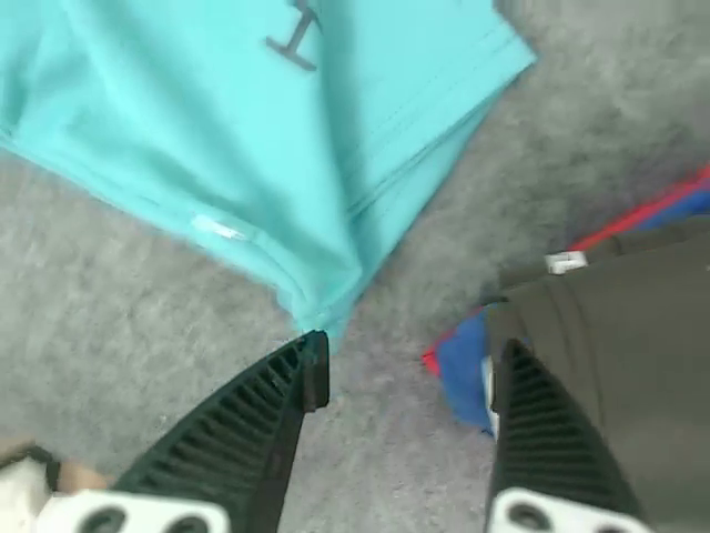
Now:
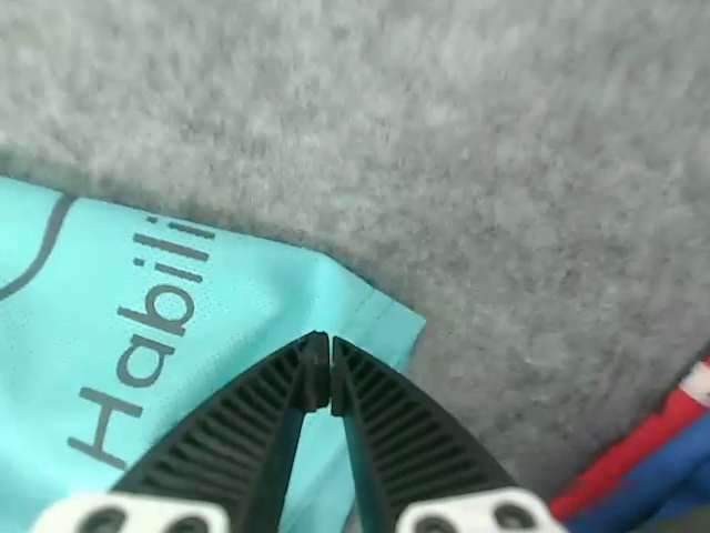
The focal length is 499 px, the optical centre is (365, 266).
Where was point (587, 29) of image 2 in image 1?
out of view
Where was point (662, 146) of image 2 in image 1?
out of view
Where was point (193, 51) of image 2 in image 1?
out of view
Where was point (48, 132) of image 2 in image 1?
out of view
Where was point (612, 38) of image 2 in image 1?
out of view
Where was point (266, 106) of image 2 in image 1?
out of view
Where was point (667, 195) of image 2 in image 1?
out of view
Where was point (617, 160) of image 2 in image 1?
out of view
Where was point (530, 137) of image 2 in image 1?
out of view
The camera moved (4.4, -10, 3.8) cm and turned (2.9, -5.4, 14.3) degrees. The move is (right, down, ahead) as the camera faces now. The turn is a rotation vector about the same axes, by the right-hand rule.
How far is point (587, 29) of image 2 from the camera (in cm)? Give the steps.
In image 1: out of view, so can't triangulate
Depth by eye ≈ 12.4 cm
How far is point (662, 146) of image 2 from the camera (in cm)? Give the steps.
In image 1: out of view, so can't triangulate
Depth by eye ≈ 13.3 cm
